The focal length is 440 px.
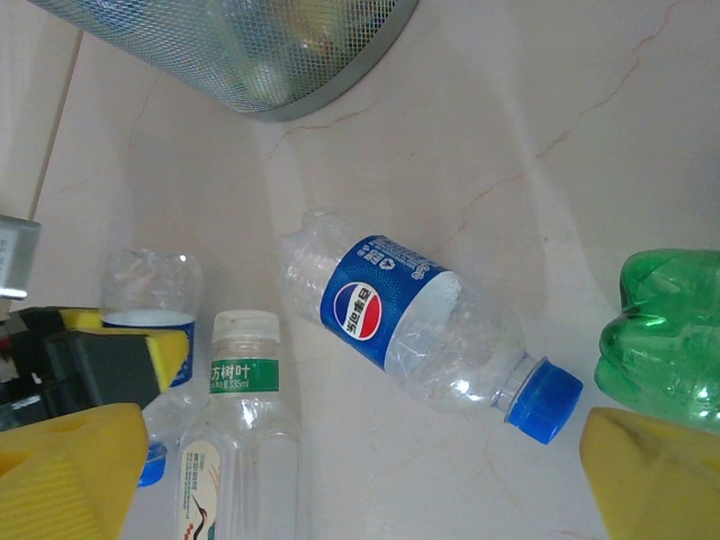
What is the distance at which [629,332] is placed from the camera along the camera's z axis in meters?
0.14

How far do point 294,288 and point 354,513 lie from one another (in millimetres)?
130

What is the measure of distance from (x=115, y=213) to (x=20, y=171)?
0.26 metres

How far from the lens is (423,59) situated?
27.3 cm

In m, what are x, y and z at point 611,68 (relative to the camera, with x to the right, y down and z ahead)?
(0.123, -0.098, 0.213)

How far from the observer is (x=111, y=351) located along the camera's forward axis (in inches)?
9.19

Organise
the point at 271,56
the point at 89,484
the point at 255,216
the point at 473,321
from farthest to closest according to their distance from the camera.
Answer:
the point at 255,216 > the point at 271,56 > the point at 473,321 > the point at 89,484

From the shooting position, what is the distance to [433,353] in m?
0.18

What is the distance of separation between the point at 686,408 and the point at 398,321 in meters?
0.10

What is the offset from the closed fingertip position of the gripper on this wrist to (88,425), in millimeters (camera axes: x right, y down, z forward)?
(-50, -5, -14)

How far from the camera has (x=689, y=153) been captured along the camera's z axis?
0.19m

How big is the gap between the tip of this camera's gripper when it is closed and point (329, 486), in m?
0.19

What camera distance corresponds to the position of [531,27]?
23.8 cm

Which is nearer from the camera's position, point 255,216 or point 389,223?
point 389,223

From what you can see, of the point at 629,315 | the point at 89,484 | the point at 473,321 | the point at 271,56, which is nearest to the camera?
the point at 89,484

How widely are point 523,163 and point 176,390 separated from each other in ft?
0.91

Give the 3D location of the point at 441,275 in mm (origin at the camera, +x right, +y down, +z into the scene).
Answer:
(37, 2, 197)

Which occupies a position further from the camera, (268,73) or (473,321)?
(268,73)

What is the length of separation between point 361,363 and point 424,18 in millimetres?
219

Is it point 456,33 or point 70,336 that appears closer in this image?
point 70,336

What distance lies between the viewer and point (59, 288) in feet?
1.56

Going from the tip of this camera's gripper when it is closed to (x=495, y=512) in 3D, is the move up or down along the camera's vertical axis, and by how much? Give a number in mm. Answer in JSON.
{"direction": "down", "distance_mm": 80}

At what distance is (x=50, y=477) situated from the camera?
68mm

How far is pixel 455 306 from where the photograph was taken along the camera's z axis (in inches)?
7.29

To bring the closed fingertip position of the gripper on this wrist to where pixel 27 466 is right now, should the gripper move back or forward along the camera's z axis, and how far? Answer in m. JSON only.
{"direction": "back", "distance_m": 0.027}

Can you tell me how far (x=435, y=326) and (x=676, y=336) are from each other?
8.2cm

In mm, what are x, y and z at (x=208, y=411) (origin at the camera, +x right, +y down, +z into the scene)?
(-84, 79, 246)
